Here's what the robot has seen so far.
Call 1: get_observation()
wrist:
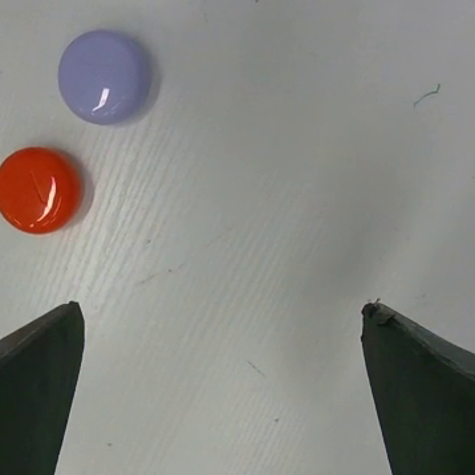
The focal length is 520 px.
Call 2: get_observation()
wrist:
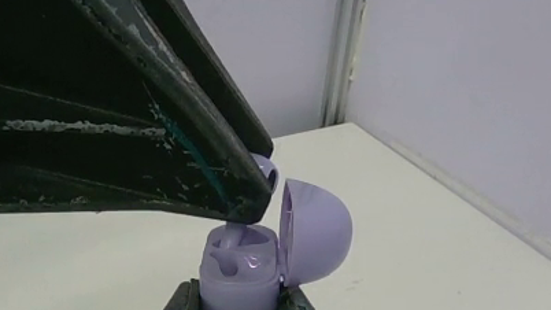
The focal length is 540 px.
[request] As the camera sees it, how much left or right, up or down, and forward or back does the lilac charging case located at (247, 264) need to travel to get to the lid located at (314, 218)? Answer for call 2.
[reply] Right: 0.6 in; up: 0.4 in; back: 0.1 in.
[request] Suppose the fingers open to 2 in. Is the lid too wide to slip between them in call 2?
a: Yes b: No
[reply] b
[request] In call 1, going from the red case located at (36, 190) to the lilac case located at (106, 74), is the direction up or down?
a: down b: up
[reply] b
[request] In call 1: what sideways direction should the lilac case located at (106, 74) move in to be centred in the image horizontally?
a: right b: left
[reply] a
